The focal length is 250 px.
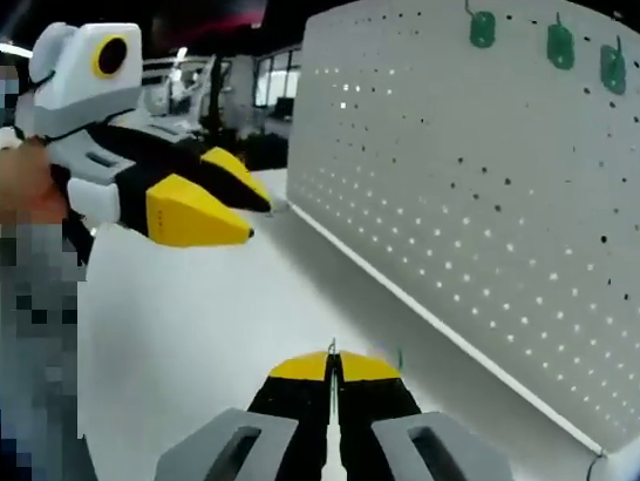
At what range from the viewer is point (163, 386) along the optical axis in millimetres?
155

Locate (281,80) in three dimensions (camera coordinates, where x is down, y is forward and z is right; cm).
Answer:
(-334.8, 439.8, -84.5)

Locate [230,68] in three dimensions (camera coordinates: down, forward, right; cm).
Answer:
(-354.0, 401.3, -192.0)

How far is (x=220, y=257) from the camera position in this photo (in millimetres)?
325

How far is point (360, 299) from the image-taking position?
288mm

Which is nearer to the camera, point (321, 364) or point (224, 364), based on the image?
point (321, 364)

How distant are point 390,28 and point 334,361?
32.7cm

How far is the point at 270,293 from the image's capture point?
0.279 meters

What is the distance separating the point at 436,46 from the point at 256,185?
0.226 metres

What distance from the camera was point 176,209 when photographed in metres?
0.091

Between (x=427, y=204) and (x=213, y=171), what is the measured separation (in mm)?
205

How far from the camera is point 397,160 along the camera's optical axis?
25.7 centimetres

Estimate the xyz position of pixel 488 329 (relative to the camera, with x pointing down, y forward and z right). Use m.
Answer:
(0.092, 0.200, 0.171)

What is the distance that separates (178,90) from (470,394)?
5.554 meters

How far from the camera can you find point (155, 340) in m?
0.193

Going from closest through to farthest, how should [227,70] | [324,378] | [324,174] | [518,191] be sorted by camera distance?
1. [324,378]
2. [518,191]
3. [324,174]
4. [227,70]

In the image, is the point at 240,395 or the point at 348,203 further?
the point at 348,203

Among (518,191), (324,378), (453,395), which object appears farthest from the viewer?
(453,395)

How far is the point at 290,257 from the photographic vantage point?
346 mm

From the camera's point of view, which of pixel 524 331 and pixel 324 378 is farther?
pixel 524 331

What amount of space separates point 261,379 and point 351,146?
290 millimetres

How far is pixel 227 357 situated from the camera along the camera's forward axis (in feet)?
0.652

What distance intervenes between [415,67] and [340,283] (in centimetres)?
27.1
